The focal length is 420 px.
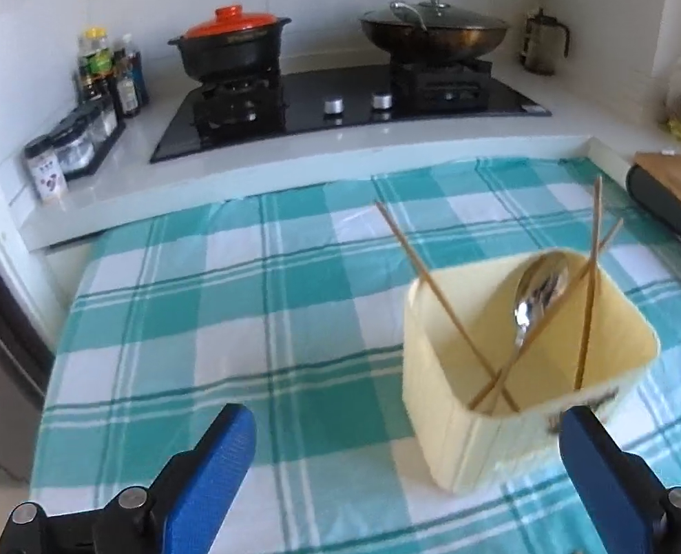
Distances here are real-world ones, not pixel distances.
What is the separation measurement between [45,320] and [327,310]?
22.07 inches

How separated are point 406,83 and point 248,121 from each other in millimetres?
344

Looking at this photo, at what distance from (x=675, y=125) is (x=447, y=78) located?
1.724ft

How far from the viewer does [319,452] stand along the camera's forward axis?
0.333 metres

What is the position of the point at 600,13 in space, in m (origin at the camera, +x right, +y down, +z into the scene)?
(0.605, -0.667, 0.753)

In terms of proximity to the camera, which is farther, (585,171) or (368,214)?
(585,171)

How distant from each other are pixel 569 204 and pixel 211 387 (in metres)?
0.560

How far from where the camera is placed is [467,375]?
0.333 meters

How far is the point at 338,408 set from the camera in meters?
0.364

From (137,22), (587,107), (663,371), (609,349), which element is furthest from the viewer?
(137,22)

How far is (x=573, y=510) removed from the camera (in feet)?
0.861

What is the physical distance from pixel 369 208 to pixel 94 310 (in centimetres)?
40.4

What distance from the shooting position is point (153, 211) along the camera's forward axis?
24.45 inches

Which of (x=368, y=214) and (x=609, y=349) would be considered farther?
(x=368, y=214)

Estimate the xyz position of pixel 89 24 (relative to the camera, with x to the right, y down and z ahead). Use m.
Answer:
(-0.688, -0.656, 0.832)

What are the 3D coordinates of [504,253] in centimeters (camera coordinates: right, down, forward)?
(20.1, -3.0, 49.8)

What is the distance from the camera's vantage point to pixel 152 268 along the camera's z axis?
540 mm

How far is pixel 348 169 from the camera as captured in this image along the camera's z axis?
64.2 centimetres

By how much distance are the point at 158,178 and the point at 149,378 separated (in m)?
0.351

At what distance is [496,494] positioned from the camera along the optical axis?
0.287 m

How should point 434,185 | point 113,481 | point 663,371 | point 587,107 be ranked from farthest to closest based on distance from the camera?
point 587,107
point 434,185
point 663,371
point 113,481

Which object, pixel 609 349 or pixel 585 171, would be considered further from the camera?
pixel 585 171

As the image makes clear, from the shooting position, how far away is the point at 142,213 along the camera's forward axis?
618 mm
